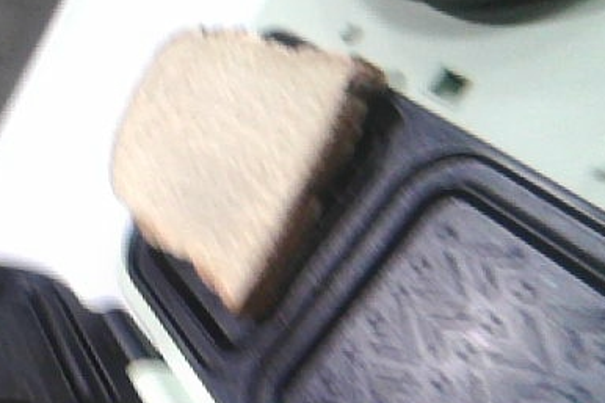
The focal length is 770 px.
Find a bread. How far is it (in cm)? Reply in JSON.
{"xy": [240, 123], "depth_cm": 32.0}
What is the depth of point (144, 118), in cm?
36.7
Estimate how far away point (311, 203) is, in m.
0.29
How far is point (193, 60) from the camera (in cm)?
34.9
